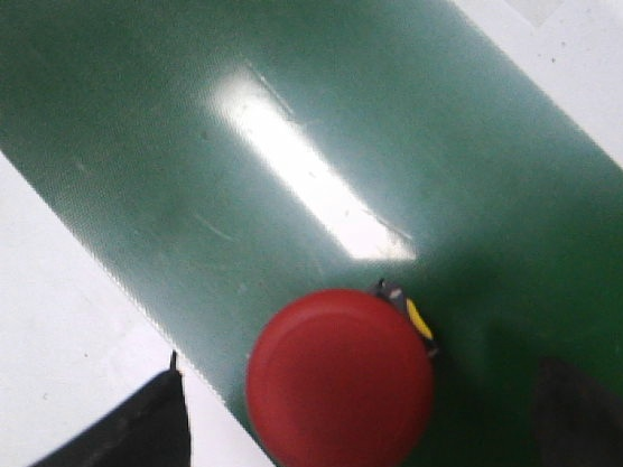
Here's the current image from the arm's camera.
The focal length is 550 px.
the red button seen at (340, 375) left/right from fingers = 6 mm left
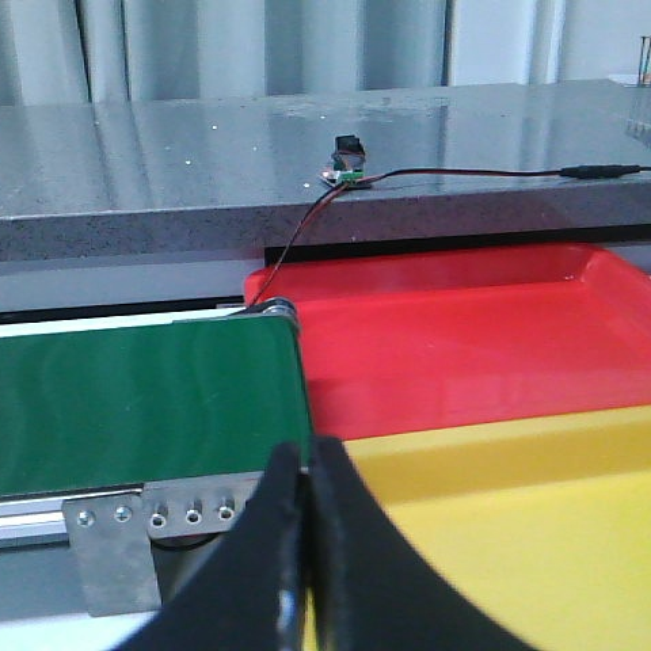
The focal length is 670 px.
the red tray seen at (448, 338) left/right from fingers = 111 mm right
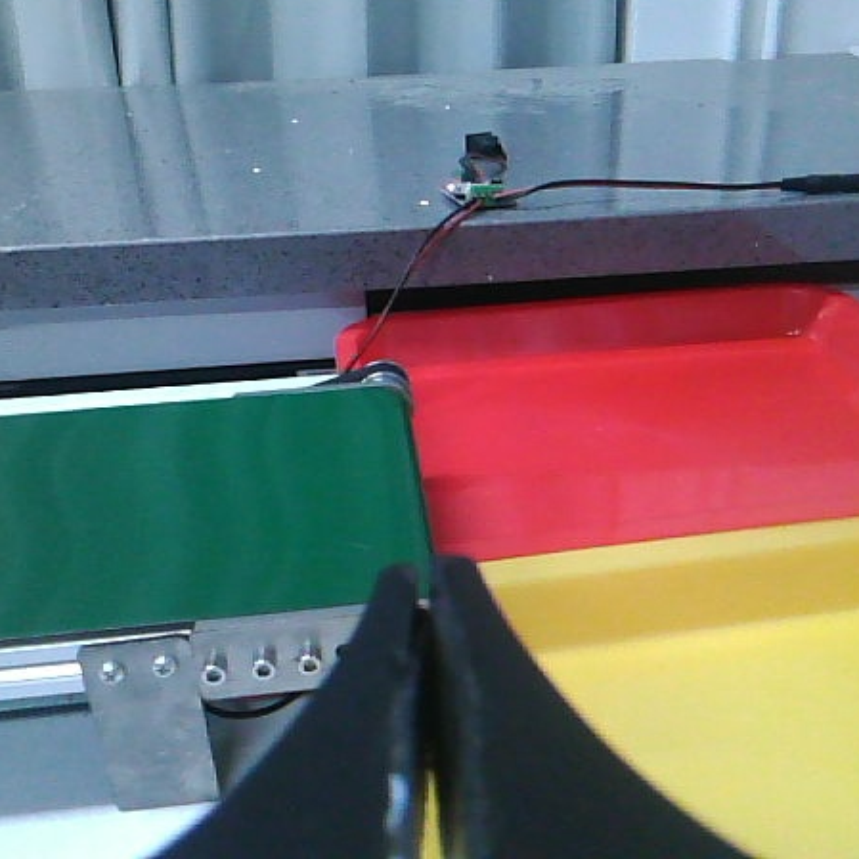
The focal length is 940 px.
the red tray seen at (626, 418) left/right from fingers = 111 mm right
